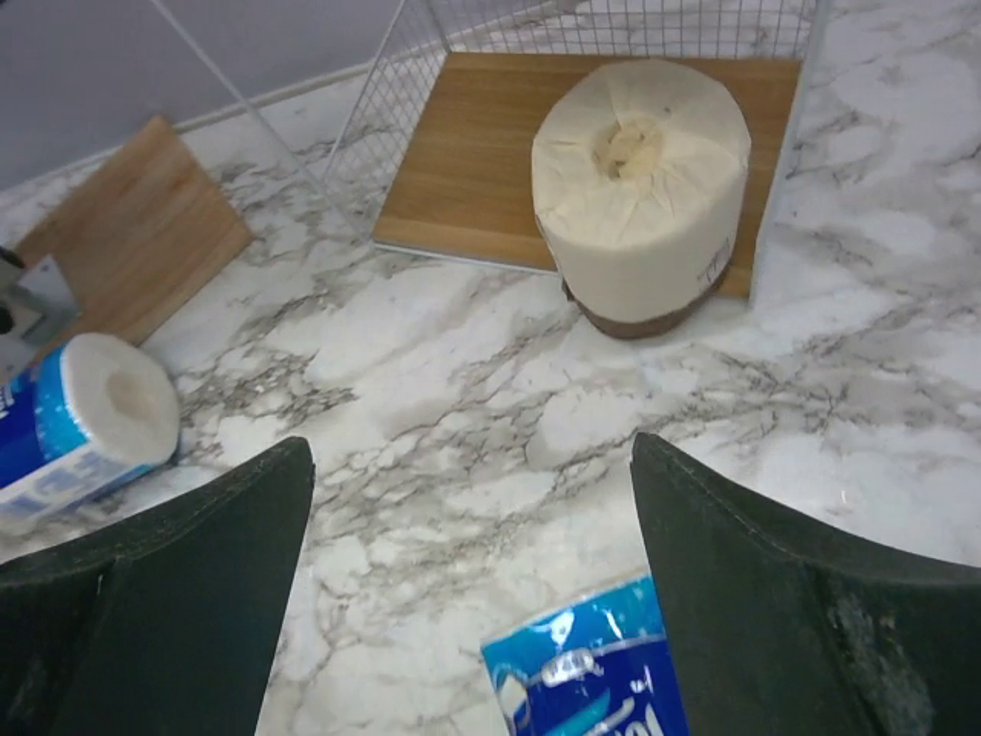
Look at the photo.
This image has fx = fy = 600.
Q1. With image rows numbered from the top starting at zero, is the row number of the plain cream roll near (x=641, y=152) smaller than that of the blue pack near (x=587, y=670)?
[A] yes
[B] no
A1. A

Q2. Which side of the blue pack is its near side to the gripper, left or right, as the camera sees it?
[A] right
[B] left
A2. B

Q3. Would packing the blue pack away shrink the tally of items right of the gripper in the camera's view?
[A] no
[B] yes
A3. B

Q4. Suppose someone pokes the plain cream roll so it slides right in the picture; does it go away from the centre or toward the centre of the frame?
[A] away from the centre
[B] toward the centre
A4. A

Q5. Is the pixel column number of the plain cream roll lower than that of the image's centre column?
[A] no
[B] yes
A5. A

